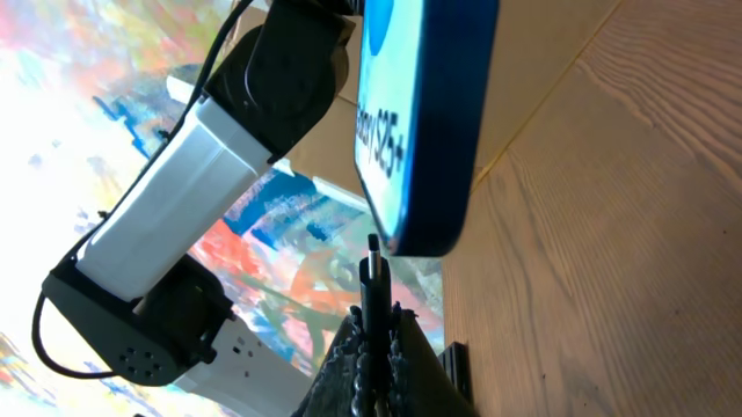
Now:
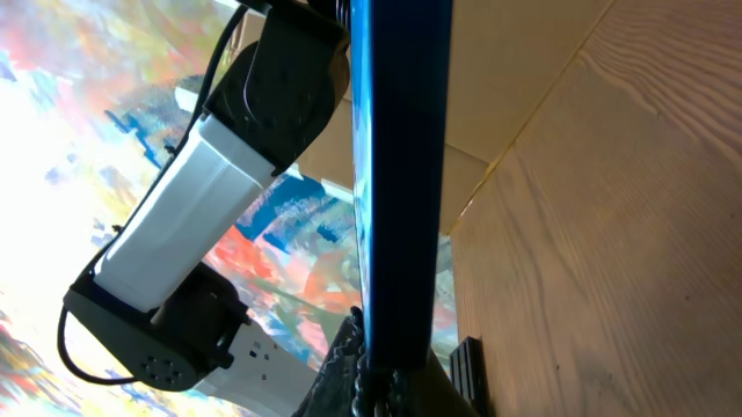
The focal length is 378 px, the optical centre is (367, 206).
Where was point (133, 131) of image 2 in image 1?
[122, 119]
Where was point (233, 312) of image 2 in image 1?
[218, 306]
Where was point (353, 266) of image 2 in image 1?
[341, 266]
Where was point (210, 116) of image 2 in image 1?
moved
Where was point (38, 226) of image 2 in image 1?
[19, 212]
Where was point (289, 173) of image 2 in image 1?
[280, 168]
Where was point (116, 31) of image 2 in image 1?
[107, 15]
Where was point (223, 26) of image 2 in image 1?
[221, 14]
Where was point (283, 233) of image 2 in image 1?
[272, 229]
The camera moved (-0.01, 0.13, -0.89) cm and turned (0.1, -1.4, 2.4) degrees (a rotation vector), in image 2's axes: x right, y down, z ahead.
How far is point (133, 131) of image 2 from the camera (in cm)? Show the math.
Same point in image 1: (122, 119)
Lens distortion: small
Corrected for the turn = (122, 119) rotated by (-0.1, 1.4, -2.4) degrees = (132, 131)
Shift in x = 132 − 133 = -1 px, too small to triangulate
Depth by eye ≈ 92.9 cm
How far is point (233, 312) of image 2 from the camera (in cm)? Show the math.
Same point in image 1: (218, 306)
Lens distortion: small
Corrected for the turn = (218, 306) rotated by (-0.1, 1.4, -2.4) degrees = (233, 312)
Shift in x = 233 − 233 = 0 px, too small to triangulate
Depth by eye ≈ 35.8 cm
